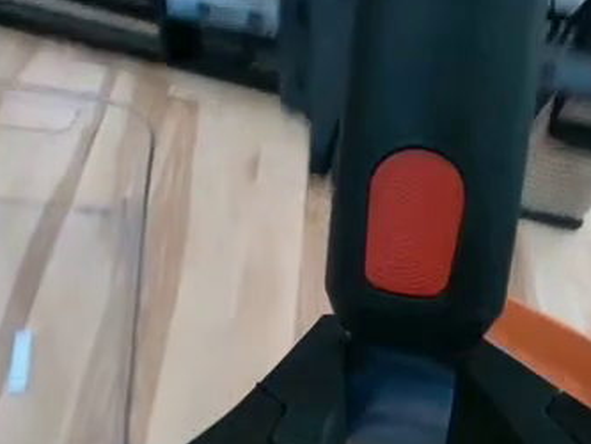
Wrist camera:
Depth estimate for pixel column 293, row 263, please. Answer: 46.0 cm
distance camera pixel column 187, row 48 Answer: 24.7 cm
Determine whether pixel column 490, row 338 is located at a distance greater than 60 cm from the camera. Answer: nope
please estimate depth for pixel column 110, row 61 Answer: 53.5 cm
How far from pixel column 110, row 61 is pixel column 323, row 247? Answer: 25.7 cm
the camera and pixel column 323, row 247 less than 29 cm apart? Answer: nope
